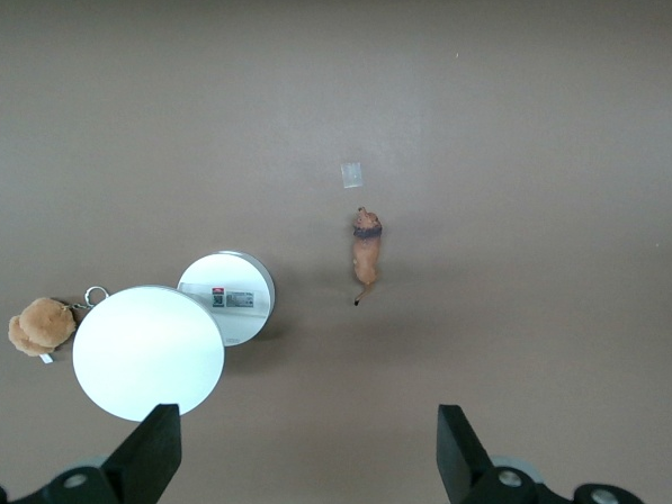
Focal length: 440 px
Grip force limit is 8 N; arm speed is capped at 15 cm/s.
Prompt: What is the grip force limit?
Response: 8 N

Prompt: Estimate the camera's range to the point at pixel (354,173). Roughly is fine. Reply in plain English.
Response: The point at pixel (354,173) sits about 0.55 metres away.

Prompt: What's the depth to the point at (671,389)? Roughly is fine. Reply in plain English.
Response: Estimated at 0.59 metres.

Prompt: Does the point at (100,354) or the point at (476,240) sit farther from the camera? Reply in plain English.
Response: The point at (476,240) is deeper.

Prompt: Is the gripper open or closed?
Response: Open

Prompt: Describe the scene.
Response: A small brown animal figurine with a dark band around its neck lies on a plain greyish-brown surface, near a small pale translucent square. To the left are two white round objects, one with a label, and a fluffy tan keyring charm with a metal ring. Two dark gripper fingers reach in from the bottom edge.

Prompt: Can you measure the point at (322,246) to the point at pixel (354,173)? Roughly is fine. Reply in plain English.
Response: It's about 0.10 metres.

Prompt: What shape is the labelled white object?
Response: Round, like a disc

